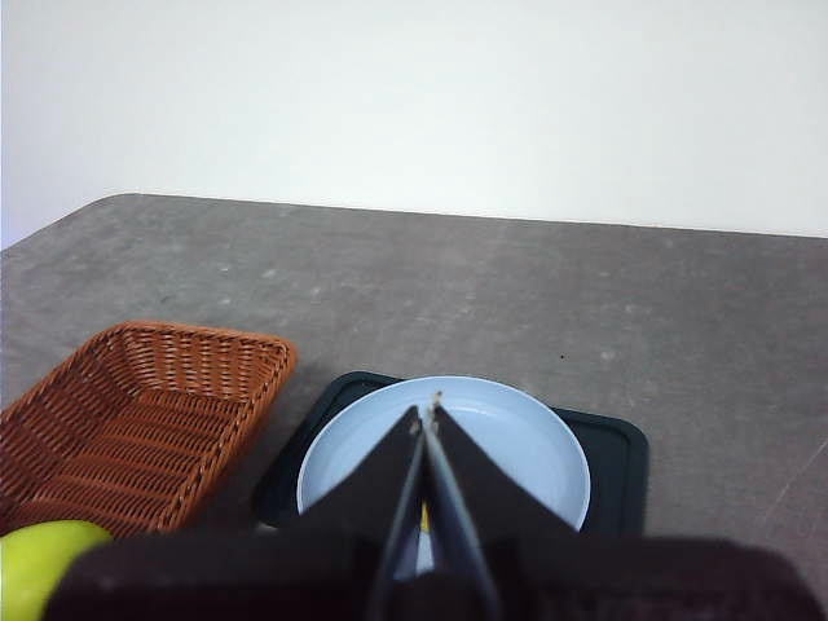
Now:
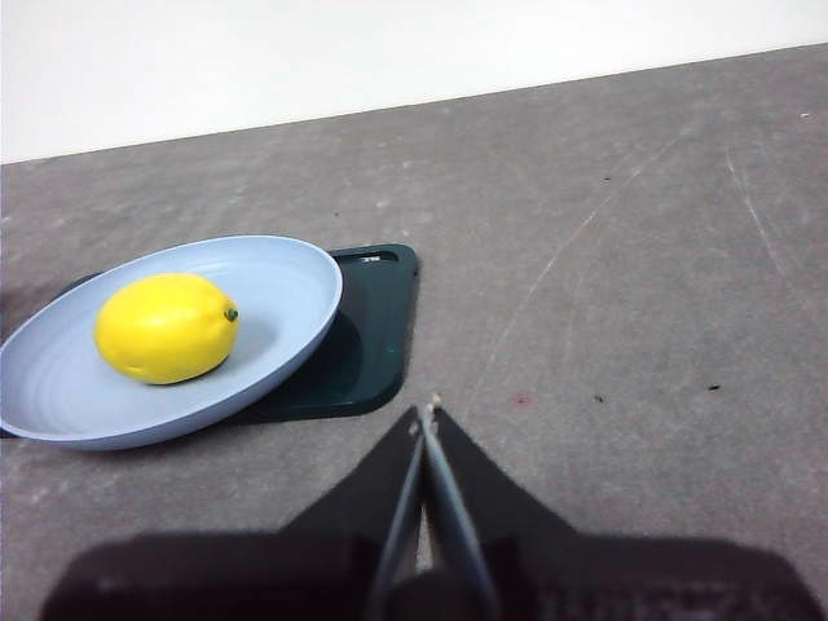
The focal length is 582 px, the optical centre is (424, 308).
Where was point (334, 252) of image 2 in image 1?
[565, 410]
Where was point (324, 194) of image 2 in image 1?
[549, 326]
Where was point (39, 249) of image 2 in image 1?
[302, 319]
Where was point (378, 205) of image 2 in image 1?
[603, 356]
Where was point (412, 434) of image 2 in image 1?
on the gripper
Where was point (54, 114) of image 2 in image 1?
[312, 172]
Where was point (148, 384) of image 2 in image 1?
hidden
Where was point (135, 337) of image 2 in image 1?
hidden
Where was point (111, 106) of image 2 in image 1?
[360, 176]
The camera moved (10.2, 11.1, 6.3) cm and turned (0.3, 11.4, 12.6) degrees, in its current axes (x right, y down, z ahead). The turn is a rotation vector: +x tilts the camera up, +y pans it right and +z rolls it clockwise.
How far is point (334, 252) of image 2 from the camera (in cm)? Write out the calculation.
In image 1: (565, 410)
Lens distortion: small
Corrected for the turn = (565, 410) rotated by (-0.3, -11.4, -12.6) degrees = (466, 390)
Parallax in y = 390 - 252 = 138 px
Pixels from centre = 390 - 308 = 82 px
Depth = (focal length * move down - pixels from centre * move ahead) / parallax = (582 * 11.1 - 82 * 6.3) / 138 = (6460.2 - 516.6) / 138 = 5943.6 / 138 = 43.1 cm
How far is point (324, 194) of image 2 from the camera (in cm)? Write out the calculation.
In image 1: (549, 326)
Lens distortion: small
Corrected for the turn = (549, 326) rotated by (-0.3, -11.4, -12.6) degrees = (433, 314)
Parallax in y = 314 - 194 = 120 px
Pixels from centre = 314 - 308 = 6 px
Depth = (focal length * move down - pixels from centre * move ahead) / parallax = (582 * 11.1 - 6 * 6.3) / 120 = (6460.2 - 37.8) / 120 = 6422.4 / 120 = 53.5 cm
